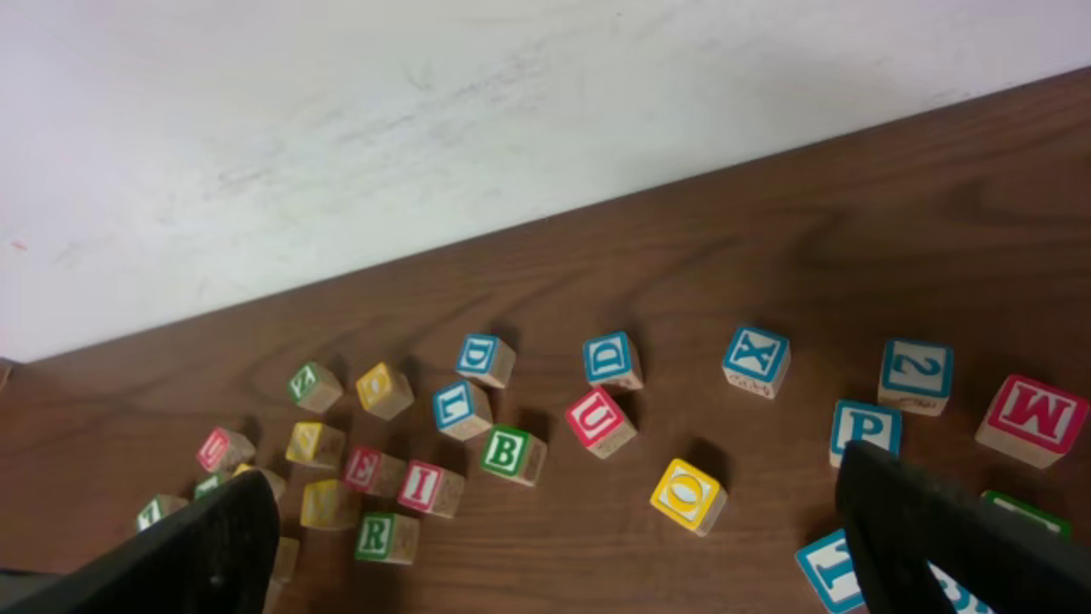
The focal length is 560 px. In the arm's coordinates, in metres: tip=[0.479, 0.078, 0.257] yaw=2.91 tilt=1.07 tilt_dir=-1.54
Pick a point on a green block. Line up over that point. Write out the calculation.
Green block: pixel (505, 454)
Spot straight below the gripper: below the picture
Gap right in the picture ≈ -0.130 m
Gap up in the picture ≈ 0.095 m
Picture right, in the arm's axes = (cos(yaw), sin(yaw)) = (cos(2.91), sin(2.91)) = (-0.973, 0.230)
Picture up, in the arm's axes = (-sin(yaw), cos(yaw)) = (-0.230, -0.973)
Move = gap right * picture right + gap up * picture up = -0.130 * (-0.973, 0.230) + 0.095 * (-0.230, -0.973) = (0.105, -0.122) m
New position = tip + move = (0.479, 0.078) + (0.105, -0.122) = (0.584, -0.044) m
Distance to move = sqrt(0.105^2 + (-0.122)^2) = 0.161 m
Lined up already (within 0.02 m)? 0.161 >= 0.02, so no
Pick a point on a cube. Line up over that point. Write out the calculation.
Cube: pixel (759, 352)
Spot straight below the gripper: below the picture
Gap right in the picture ≈ 0.038 m
Gap up in the picture ≈ 0.132 m
Picture right, in the arm's axes = (cos(yaw), sin(yaw)) = (cos(2.91), sin(2.91)) = (-0.973, 0.230)
Picture up, in the arm's axes = (-sin(yaw), cos(yaw)) = (-0.230, -0.973)
Move = gap right * picture right + gap up * picture up = 0.038 * (-0.973, 0.230) + 0.132 * (-0.230, -0.973) = (-0.067, -0.120) m
New position = tip + move = (0.479, 0.078) + (-0.067, -0.120) = (0.412, -0.042) m
Distance to move = sqrt((-0.067)^2 + (-0.120)^2) = 0.137 m
Lined up already (within 0.02 m)? 0.137 >= 0.02, so no
